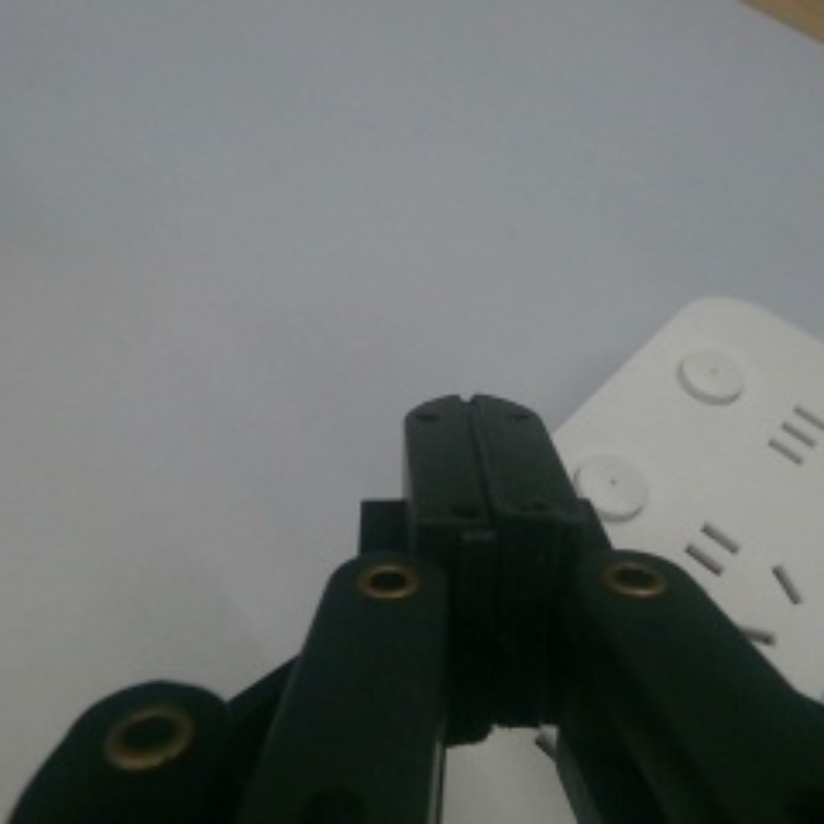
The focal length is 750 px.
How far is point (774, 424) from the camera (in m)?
0.16
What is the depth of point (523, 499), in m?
0.08
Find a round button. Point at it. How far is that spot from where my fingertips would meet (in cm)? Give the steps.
Where the fingertips would meet: pixel (445, 469), depth: about 11.2 cm
Round button: pixel (609, 475), depth: about 14.9 cm
Forward = object depth - fingertip depth = 14.9 - 11.2 = 3.7 cm
Right of the fingertips: about 3.6 cm
Down from the fingertips: about 0.4 cm
Straight-line distance = sqrt(forward^2 + right^2 + down^2) = sqrt(3.7^2 + 3.6^2 + 0.4^2) = 5.2 cm
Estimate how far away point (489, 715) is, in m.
0.08
